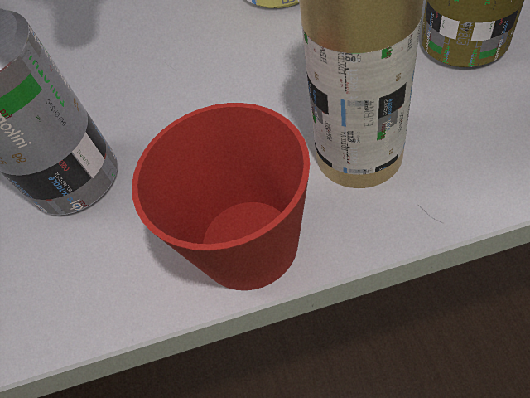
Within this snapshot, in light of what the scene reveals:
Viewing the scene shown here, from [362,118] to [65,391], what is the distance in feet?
3.01

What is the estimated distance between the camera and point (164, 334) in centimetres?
27.3

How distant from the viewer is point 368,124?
25.6 centimetres

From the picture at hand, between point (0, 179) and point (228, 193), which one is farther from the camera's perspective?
point (0, 179)

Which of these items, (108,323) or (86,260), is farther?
(86,260)

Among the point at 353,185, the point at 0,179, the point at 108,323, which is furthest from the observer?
the point at 0,179

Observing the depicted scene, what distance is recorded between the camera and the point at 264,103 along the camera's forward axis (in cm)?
36.1

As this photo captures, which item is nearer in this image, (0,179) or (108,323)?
(108,323)

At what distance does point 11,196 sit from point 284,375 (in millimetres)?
669

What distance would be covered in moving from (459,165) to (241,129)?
143mm

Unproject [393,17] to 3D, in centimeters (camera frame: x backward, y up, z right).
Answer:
(-20.4, 7.7, 5.5)

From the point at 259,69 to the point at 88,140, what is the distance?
149 mm

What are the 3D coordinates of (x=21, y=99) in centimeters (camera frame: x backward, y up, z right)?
(-25.2, 5.3, -12.9)

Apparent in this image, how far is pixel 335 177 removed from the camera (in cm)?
30.5

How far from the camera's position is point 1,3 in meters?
0.50

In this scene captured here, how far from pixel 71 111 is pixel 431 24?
0.813 feet

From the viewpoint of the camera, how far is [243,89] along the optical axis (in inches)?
14.70

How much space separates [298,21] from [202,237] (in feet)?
0.72

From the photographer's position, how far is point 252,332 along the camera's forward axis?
943 millimetres

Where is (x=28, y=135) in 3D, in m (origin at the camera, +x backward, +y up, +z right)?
(-0.267, 0.035, -0.132)

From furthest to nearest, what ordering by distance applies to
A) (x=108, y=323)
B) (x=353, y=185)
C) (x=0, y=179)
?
(x=0, y=179) > (x=353, y=185) > (x=108, y=323)

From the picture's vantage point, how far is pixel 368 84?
23.3cm

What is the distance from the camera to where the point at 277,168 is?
0.27 meters
